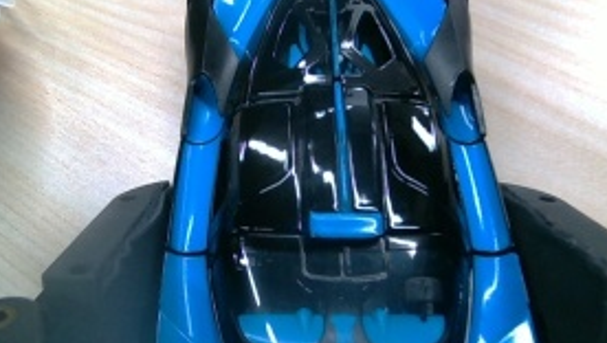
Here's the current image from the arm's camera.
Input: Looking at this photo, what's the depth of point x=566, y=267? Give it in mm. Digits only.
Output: 72
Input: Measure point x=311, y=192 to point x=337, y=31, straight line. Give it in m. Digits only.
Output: 0.030
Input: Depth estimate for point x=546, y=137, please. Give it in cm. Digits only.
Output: 12.6
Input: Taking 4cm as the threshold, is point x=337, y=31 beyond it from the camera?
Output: Yep.
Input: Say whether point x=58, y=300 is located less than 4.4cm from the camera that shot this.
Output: Nope.
